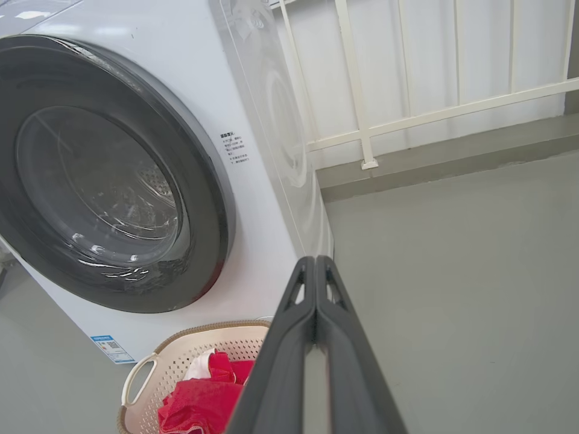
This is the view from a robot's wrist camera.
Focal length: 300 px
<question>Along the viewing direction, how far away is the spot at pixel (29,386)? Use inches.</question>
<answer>33.9</answer>
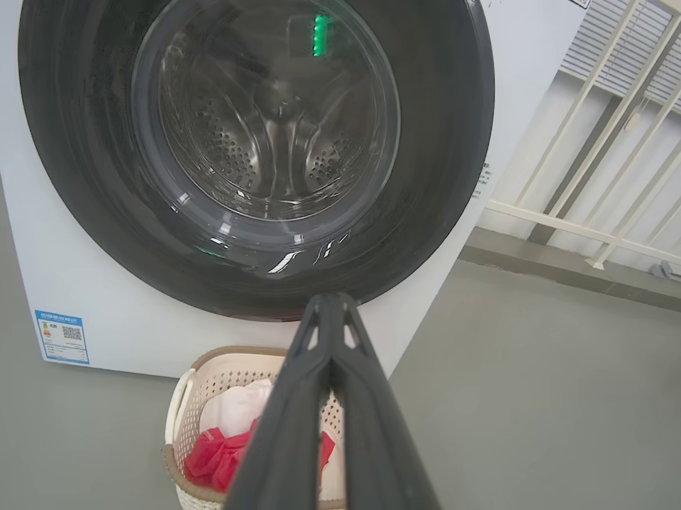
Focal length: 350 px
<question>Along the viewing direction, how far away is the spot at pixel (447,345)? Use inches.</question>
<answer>36.4</answer>
